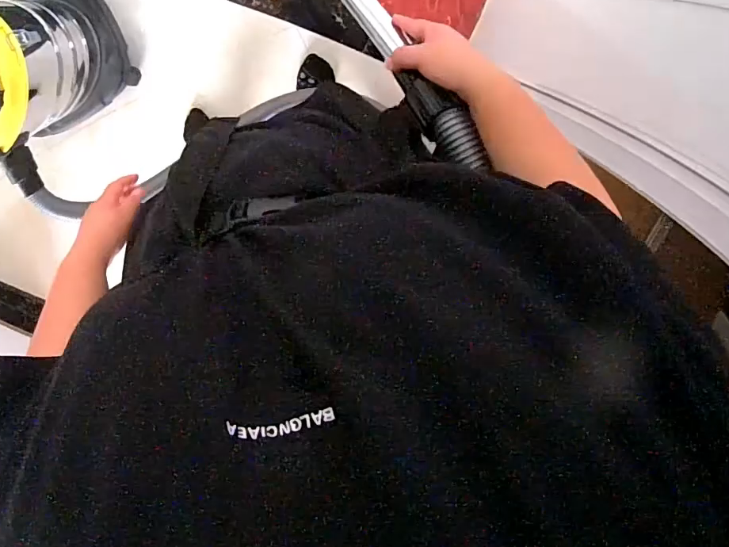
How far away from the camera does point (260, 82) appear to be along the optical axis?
3.831 ft

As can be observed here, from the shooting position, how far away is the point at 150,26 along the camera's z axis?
105.8 centimetres

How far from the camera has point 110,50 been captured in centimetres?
95.4

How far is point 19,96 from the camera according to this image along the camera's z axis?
0.628 m

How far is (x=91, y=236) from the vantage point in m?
0.481

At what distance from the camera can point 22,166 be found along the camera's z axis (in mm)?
768

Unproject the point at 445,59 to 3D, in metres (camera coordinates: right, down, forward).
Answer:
(0.088, -0.207, 0.443)

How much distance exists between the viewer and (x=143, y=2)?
101.9 centimetres

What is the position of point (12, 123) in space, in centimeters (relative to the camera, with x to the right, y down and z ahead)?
(-60.7, -26.7, 65.9)

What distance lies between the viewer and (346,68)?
1189 millimetres

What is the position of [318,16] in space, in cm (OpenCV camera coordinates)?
(-8.9, -64.6, 110.6)

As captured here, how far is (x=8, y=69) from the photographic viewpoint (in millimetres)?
581
